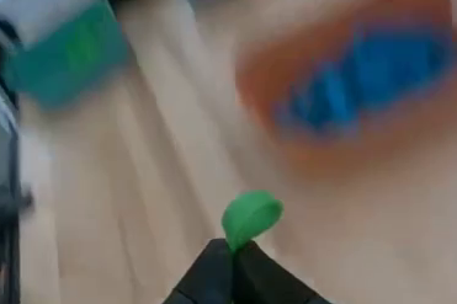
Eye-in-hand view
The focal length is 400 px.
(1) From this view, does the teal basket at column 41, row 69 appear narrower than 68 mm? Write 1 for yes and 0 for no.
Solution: 0
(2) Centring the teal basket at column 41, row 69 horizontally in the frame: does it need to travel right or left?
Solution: Right.
